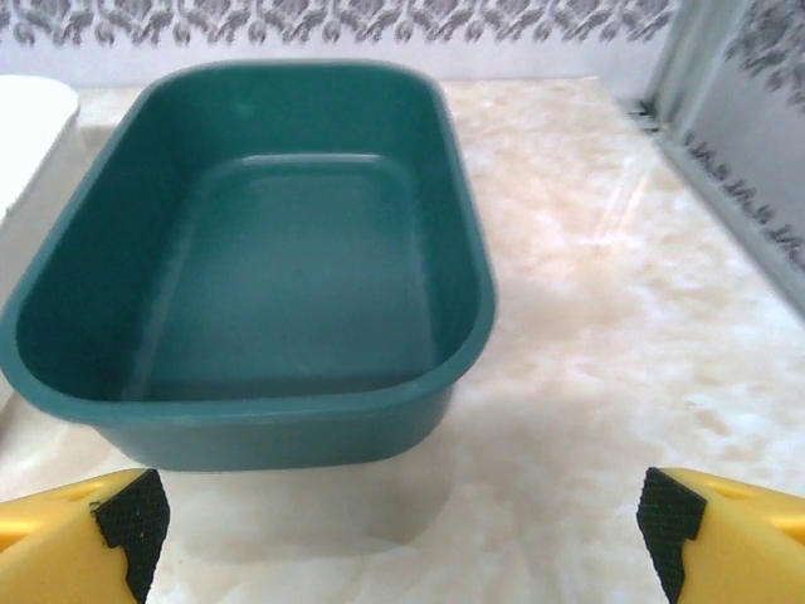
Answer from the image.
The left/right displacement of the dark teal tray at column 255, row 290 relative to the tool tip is 7.6cm to the left.
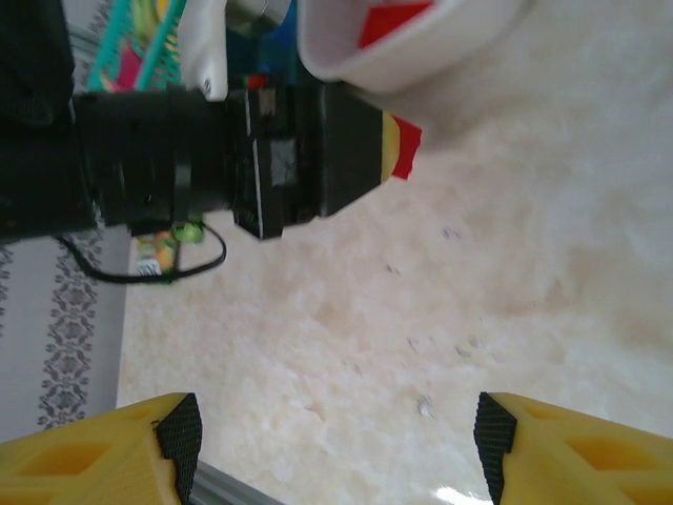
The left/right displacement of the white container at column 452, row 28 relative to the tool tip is 6.8cm to the right.
